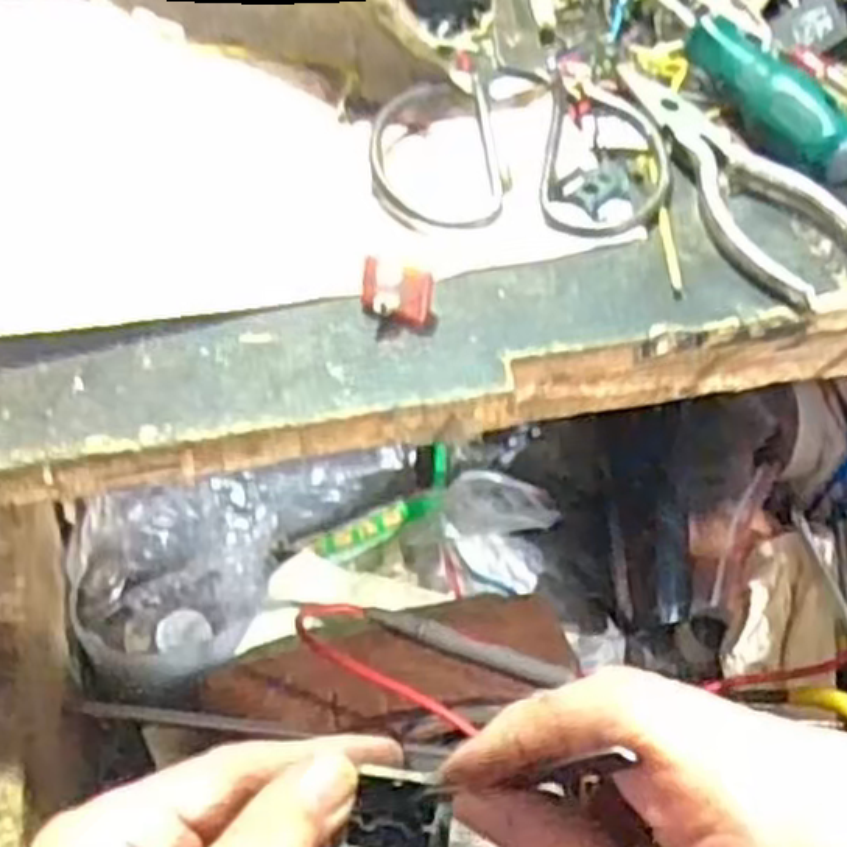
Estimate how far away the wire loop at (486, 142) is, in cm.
41.4
